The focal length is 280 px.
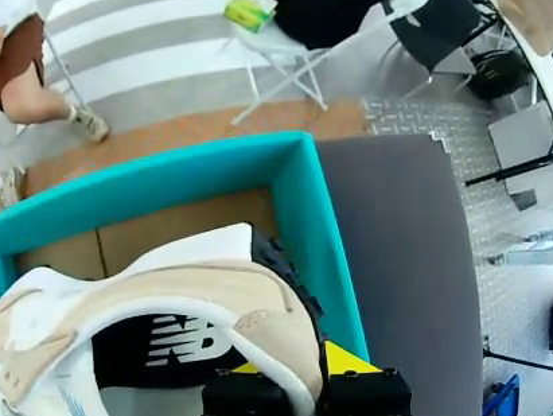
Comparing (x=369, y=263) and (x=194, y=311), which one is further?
(x=369, y=263)

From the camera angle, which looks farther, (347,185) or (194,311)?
(347,185)

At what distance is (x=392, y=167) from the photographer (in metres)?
0.39

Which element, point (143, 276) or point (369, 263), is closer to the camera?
point (143, 276)

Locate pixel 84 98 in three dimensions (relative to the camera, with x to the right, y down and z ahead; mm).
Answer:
(-919, -537, 1045)

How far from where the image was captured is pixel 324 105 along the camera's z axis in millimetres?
1270

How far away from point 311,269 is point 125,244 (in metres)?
0.20

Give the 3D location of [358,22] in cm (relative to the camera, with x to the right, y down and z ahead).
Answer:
(23.5, -59.7, 73.0)

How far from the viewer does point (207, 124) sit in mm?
1143

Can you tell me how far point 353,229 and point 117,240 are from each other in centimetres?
28.9

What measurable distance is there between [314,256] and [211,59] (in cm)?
127.6

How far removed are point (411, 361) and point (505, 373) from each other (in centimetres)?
190.9

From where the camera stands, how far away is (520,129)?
130.4cm

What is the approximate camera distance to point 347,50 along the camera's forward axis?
1387mm

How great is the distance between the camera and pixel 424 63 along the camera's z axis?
89.5cm

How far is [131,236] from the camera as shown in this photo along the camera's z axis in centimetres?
28.7

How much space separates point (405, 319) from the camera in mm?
346

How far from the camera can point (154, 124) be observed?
1.10 metres

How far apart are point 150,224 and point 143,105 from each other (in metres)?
1.04

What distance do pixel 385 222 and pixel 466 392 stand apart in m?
0.36

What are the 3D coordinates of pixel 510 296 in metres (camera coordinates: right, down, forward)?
(1.560, 0.557, 1.348)

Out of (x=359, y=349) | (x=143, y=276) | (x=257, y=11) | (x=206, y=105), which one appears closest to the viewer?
(x=143, y=276)

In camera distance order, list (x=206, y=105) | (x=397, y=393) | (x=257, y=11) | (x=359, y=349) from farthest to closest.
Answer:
(x=206, y=105) > (x=257, y=11) > (x=359, y=349) > (x=397, y=393)
